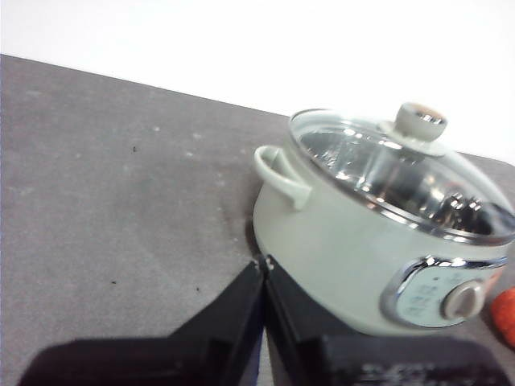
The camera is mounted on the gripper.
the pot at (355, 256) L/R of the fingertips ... Right.
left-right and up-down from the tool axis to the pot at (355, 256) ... 7.5 centimetres to the right, then 8.1 centimetres down.
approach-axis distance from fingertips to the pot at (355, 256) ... 14.6 centimetres.
